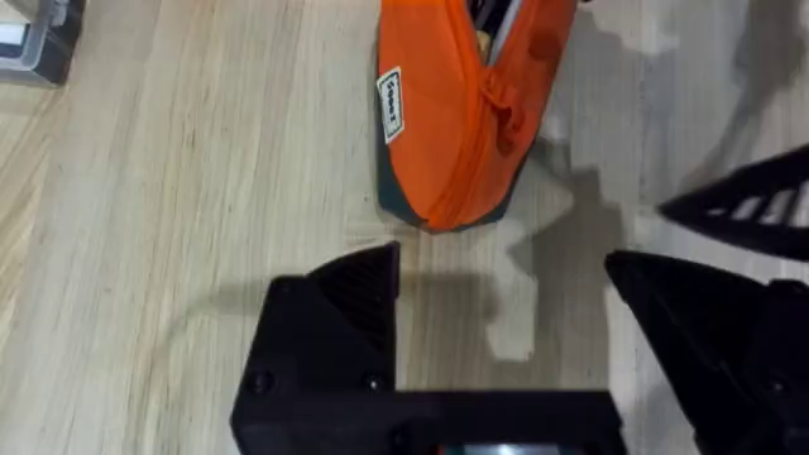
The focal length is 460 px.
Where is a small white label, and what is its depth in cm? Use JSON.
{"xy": [388, 82], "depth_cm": 25.3}
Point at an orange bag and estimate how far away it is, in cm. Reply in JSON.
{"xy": [462, 108], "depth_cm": 20.8}
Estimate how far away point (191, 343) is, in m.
0.268
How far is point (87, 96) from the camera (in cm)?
29.0
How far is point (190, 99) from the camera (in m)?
0.293
